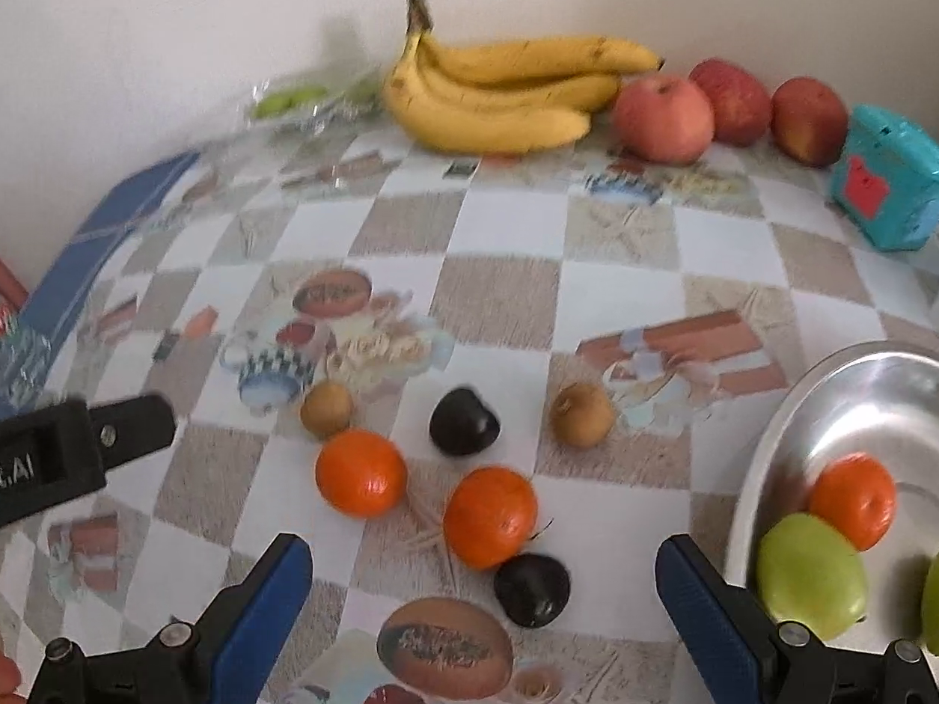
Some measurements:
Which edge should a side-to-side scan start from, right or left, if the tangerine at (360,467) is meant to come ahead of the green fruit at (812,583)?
Left.
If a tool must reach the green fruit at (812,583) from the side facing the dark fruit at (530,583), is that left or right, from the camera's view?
Left.
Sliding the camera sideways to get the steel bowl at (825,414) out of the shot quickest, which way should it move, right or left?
Left.
